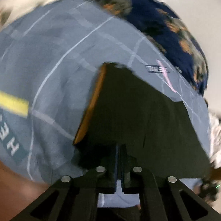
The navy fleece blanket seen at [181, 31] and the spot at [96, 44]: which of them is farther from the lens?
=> Looks like the navy fleece blanket seen at [181, 31].
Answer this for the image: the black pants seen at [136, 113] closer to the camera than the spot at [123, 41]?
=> Yes.
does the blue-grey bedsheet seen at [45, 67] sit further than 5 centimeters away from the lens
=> Yes.
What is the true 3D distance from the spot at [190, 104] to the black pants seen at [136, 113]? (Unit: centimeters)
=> Roughly 38.9 centimeters.
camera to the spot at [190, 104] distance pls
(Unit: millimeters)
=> Somewhere near 412 millimeters.
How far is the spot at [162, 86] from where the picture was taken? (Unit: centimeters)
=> 30.6 centimeters, roughly.
